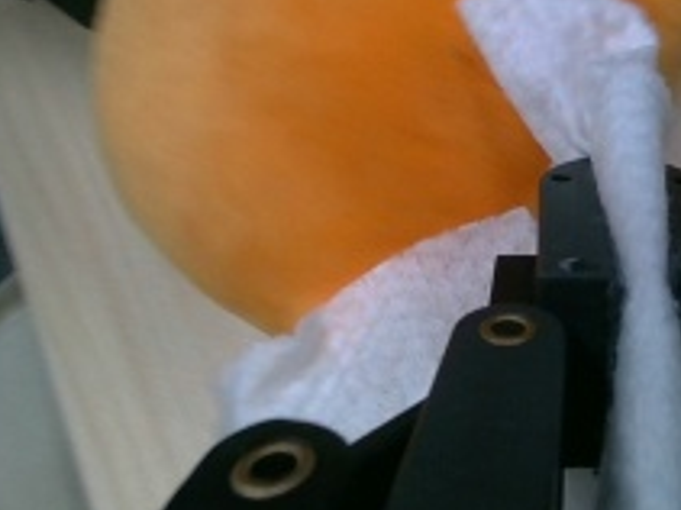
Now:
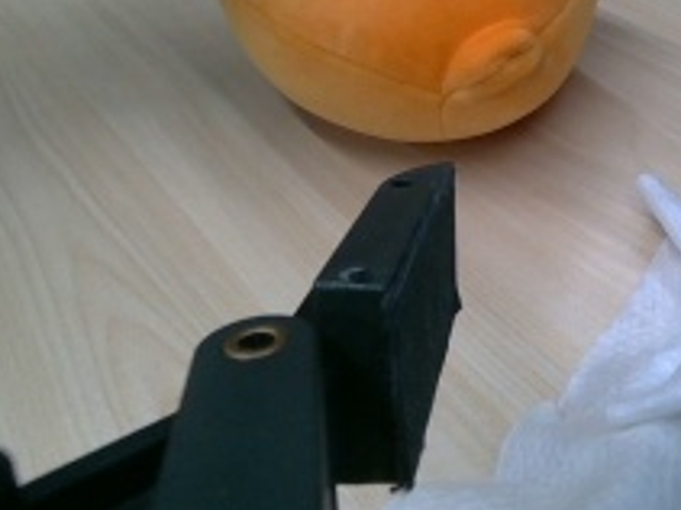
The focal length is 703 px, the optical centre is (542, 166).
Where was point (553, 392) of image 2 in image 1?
out of view
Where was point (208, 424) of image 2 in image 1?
on the gripper
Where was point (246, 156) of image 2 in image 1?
hidden
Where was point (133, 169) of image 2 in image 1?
hidden
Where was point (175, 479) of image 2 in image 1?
on the gripper
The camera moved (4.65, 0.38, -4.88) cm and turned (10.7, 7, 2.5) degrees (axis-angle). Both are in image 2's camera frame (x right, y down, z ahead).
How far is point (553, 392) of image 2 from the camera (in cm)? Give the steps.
Same point in image 1: out of view, so can't triangulate
Depth: about 19.7 cm
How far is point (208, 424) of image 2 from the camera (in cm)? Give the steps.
Same point in image 1: it moves with the camera, so can't triangulate
Depth: about 5.7 cm
